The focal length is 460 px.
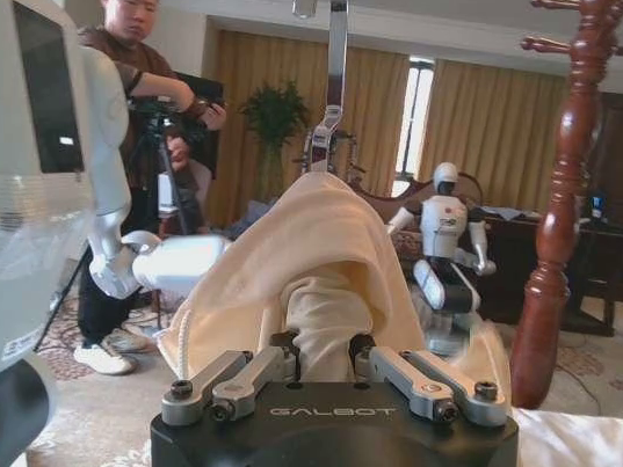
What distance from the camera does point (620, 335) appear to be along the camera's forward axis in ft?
11.554

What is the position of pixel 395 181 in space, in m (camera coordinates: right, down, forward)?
(0.935, -0.587, 5.162)

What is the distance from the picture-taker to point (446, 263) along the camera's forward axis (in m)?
2.883

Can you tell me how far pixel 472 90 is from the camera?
5061mm

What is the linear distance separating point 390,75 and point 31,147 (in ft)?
16.206

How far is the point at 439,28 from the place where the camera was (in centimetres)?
433.7

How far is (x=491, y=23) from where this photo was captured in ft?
13.944

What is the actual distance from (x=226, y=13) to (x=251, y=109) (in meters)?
0.898

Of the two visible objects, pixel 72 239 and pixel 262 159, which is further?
pixel 262 159

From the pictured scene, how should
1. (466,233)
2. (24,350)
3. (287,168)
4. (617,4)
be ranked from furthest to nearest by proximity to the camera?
(287,168) > (466,233) > (617,4) > (24,350)

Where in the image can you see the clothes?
(325, 247)

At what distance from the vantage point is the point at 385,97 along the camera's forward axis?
4.936 meters

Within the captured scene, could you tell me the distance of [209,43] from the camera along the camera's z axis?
438.3cm

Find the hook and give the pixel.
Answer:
(334, 51)

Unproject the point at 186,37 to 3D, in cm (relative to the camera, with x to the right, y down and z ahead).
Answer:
(-118.2, -184.9, 423.4)

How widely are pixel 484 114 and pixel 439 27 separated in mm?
1215

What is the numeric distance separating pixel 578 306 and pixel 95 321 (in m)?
3.514

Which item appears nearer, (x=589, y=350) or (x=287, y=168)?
(x=589, y=350)

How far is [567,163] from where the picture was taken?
1.002 metres
